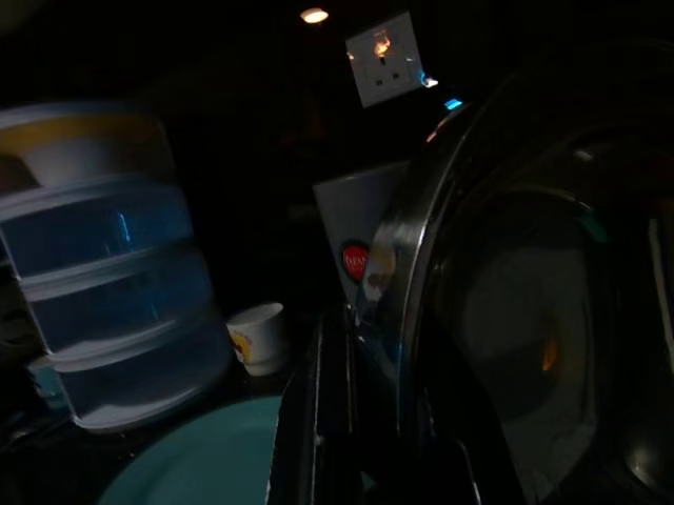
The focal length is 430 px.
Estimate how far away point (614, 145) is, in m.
0.13
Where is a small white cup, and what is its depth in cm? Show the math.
Location: (256, 328)
Edge pixels: (234, 347), (283, 334)
Apparent span = sqrt((283 - 234)^2 + (347 - 334)^2) = 51 px
Actual span: about 7.4 cm
Depth = focal length * actual span / apparent span = 430 * 7.4 / 51 = 62.4 cm
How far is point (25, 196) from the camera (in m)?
0.50
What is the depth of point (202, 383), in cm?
59.3
